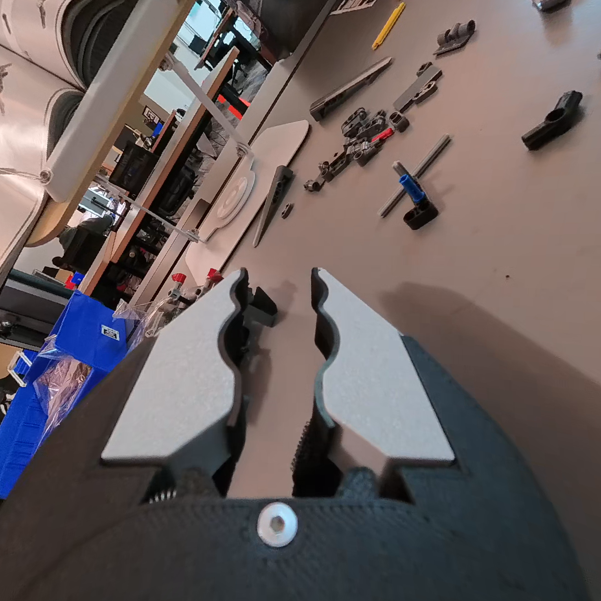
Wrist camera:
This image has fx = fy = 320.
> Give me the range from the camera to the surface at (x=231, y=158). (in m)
0.556 m
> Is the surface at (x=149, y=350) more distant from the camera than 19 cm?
no
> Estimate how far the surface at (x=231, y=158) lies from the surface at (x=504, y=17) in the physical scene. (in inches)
17.3 in
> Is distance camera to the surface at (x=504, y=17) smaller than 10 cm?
no
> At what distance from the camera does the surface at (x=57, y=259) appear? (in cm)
303.3 cm
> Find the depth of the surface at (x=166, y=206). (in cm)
319.7 cm
